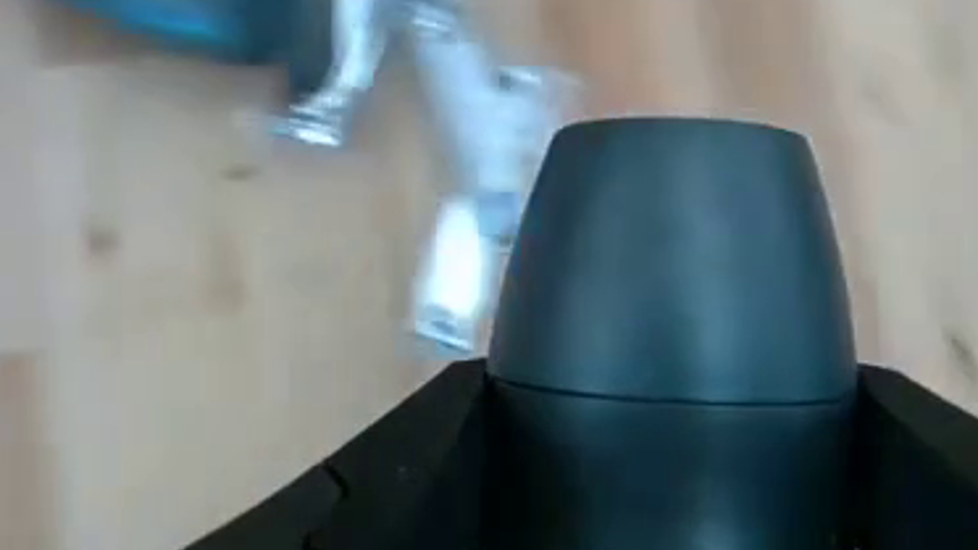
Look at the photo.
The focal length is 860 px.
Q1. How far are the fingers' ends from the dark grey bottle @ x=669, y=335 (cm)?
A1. around 2.4 cm

